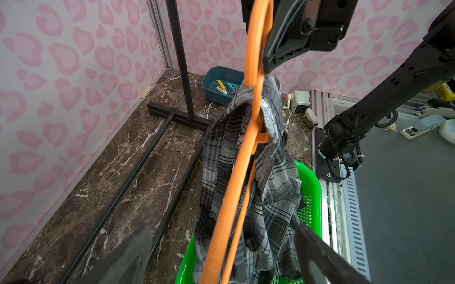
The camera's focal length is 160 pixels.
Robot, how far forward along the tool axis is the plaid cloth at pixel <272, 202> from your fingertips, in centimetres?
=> Looks like 16.4 centimetres.
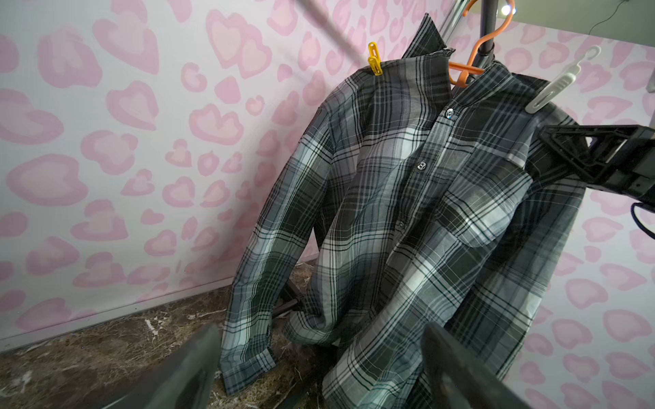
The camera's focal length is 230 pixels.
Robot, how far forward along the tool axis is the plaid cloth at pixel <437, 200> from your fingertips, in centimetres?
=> Looks like 21.2 centimetres.
